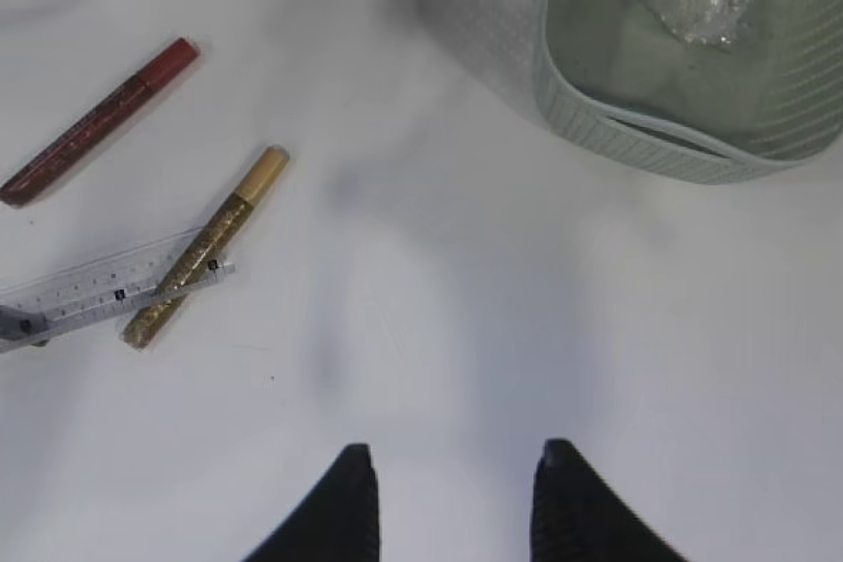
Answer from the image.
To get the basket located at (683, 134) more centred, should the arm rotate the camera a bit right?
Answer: yes
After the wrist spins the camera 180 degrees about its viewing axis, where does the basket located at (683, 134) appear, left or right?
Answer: left
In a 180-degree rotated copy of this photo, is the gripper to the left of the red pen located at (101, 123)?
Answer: yes
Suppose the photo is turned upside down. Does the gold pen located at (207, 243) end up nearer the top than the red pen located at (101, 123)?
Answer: yes
